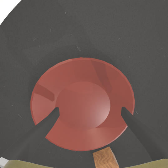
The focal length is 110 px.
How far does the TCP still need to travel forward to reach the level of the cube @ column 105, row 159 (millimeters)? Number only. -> 15
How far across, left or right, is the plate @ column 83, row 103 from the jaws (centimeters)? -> 1.1 to the left
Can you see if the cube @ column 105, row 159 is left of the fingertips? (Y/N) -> N
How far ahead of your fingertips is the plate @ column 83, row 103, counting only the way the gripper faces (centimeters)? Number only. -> 2.5
